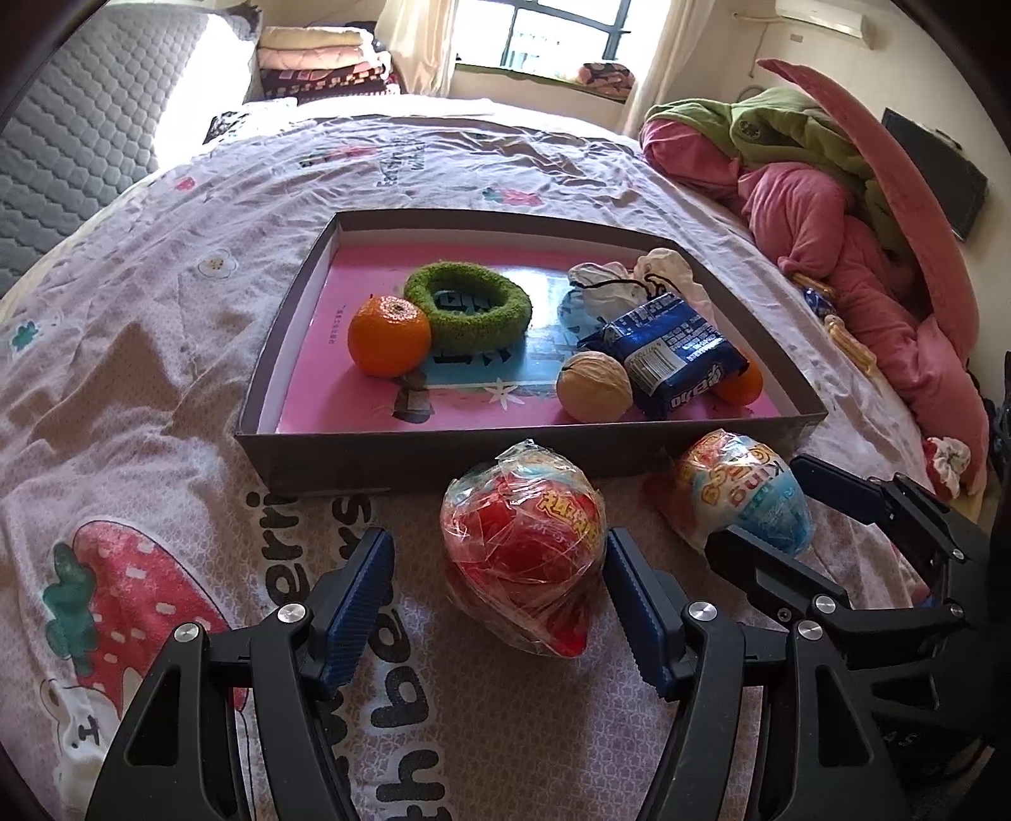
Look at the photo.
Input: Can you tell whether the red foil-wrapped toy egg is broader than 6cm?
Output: Nope.
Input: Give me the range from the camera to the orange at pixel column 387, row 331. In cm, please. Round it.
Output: 16cm.
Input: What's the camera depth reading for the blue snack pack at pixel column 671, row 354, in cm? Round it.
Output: 18cm.
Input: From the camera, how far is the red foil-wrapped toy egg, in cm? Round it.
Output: 9cm.
